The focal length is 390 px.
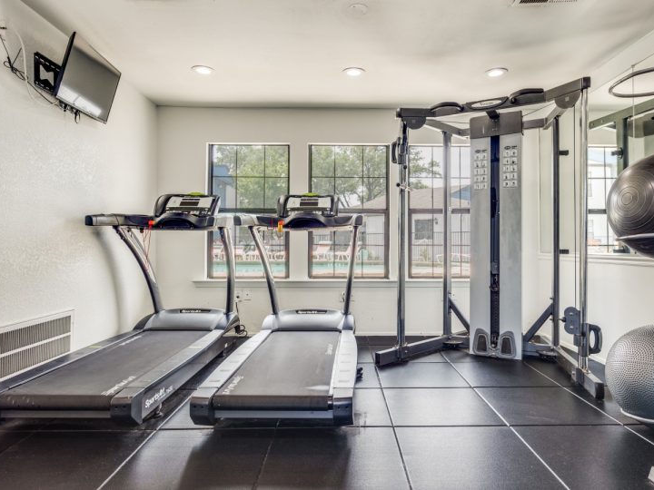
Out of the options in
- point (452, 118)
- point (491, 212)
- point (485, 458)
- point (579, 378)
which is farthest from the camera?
point (452, 118)

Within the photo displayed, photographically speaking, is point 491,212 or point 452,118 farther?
point 452,118

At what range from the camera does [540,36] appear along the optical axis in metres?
2.96

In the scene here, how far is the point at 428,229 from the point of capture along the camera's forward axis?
15.8 feet

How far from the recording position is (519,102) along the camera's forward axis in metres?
3.25

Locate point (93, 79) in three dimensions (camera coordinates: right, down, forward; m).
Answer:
(-1.85, -1.32, 3.25)

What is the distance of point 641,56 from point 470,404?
3083mm

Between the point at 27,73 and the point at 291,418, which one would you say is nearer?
the point at 291,418

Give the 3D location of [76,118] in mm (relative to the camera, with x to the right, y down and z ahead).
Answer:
(-2042, -1042, 3364)

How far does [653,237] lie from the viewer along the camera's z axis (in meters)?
1.80

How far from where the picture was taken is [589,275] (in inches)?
142

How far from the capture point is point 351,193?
4838 mm

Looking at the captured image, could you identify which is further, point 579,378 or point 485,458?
point 579,378

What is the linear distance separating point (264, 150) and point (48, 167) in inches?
90.5

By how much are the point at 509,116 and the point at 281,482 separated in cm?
341

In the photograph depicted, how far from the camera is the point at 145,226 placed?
3.52 m

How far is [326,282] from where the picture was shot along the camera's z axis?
4.68 m

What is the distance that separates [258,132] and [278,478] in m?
3.85

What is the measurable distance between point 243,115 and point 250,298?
2196 millimetres

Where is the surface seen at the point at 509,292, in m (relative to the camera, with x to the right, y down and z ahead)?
(1.69, 0.44, 3.49)

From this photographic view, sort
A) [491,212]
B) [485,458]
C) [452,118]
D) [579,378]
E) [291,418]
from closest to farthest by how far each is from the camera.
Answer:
1. [485,458]
2. [291,418]
3. [579,378]
4. [491,212]
5. [452,118]

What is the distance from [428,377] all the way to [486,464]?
1.25 metres

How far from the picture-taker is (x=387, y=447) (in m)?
2.07
